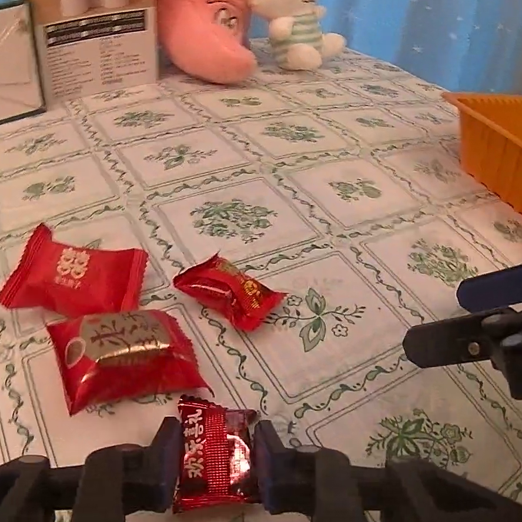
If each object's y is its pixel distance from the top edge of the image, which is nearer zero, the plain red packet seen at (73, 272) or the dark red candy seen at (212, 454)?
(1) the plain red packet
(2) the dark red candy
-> 1
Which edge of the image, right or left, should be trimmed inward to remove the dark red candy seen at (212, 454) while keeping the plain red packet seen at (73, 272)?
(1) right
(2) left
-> 1
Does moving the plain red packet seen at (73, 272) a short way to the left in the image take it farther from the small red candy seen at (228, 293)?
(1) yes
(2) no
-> 1
